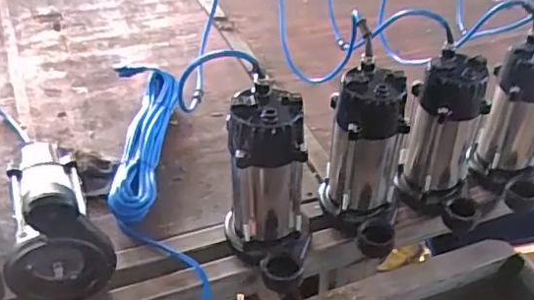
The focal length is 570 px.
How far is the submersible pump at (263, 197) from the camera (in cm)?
73.4
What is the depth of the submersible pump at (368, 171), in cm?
80.5
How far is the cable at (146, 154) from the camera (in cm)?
95.0
